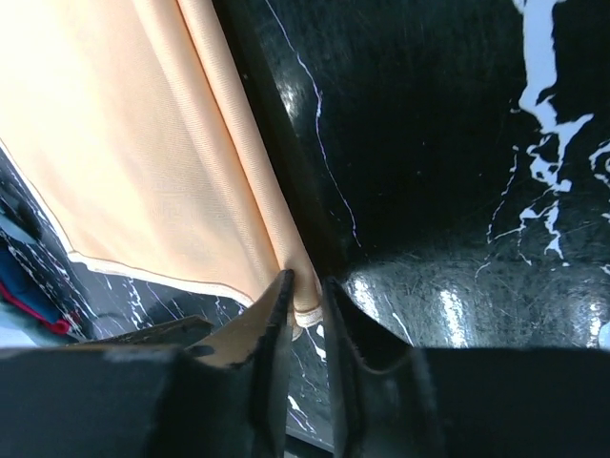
Between the spot at [481, 163] and the spot at [294, 197], which is nearer the lens?

the spot at [481, 163]

How far does the spot at [29, 247] lie from the point of view of this shot? No need to be exact. Write numbers in words.

four hundred sixteen millimetres

how far between the spot at [294, 197] and the spot at [29, 247]
No need to be exact. Write numbers in words.

four hundred fourteen millimetres

